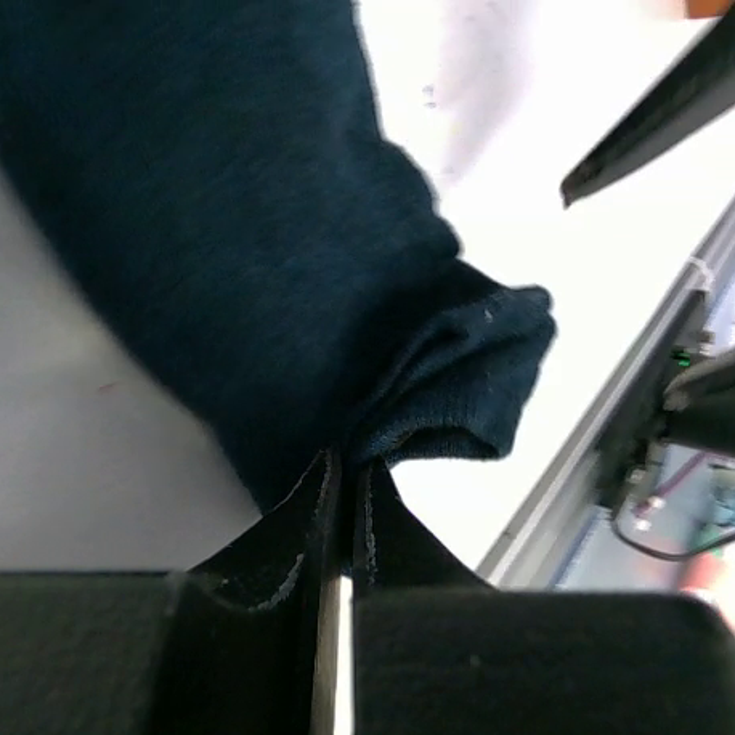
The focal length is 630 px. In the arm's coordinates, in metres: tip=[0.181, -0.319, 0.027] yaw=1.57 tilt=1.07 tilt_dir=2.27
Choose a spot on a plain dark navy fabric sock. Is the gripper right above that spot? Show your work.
Plain dark navy fabric sock: at (201, 164)
Where the gripper would land: (301, 447)
Error right in the picture: about -0.030 m
Error up in the picture: about 0.066 m
Picture right, in the arm's axes = (cos(yaw), sin(yaw)) = (cos(1.57), sin(1.57)) = (0.001, 1.000)
Picture up, in the arm's axes = (-sin(yaw), cos(yaw)) = (-1.000, 0.001)
Move = error right * picture right + error up * picture up = -0.030 * (0.001, 1.000) + 0.066 * (-1.000, 0.001) = (-0.066, -0.030) m
Goal = tip + move = (0.181, -0.319) + (-0.066, -0.030) = (0.115, -0.349) m
Distance to move = sqrt((-0.066)^2 + (-0.030)^2) = 0.072 m
Lined up (within 0.02 m)? 0.072 >= 0.02, so no
